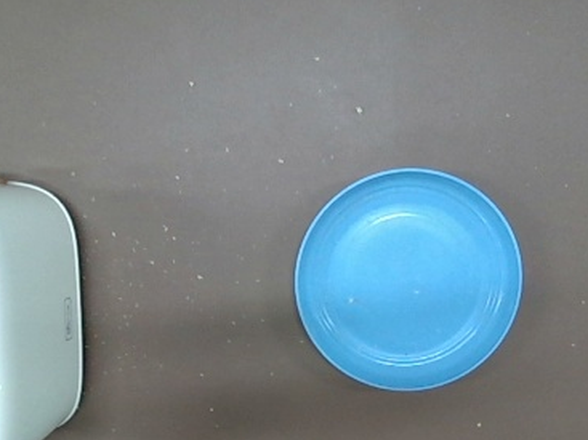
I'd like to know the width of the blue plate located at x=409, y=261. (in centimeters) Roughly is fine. 20 centimeters
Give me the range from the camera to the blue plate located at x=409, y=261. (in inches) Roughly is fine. 22 inches
